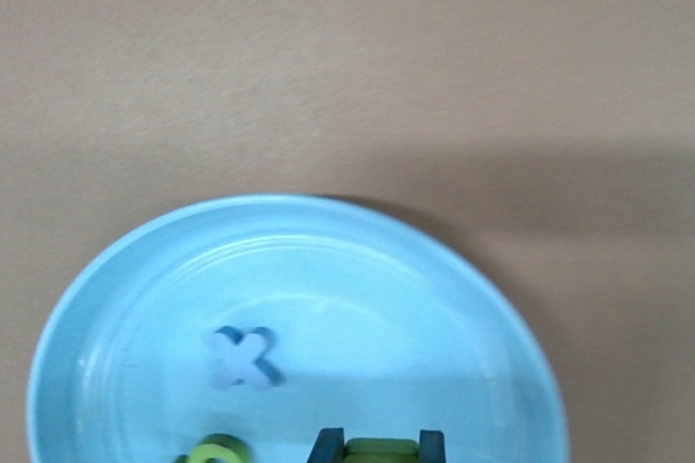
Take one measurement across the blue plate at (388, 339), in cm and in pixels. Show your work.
Physical size ~ 18.0 cm
Opposite edges: (30, 384), (534, 340)
Apparent size = sqrt((534 - 30)**2 + (384 - 340)**2) = 506 px
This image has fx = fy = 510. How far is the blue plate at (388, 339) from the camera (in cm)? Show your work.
Depth = focal length * physical size / apparent size = 510 * 18.0 / 506 = 18.1 cm
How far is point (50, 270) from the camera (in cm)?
20.2
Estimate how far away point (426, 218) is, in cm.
19.0
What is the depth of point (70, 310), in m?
0.18
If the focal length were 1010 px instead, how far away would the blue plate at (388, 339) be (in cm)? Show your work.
Depth = focal length * physical size / apparent size = 1010 * 18.0 / 506 = 35.9 cm
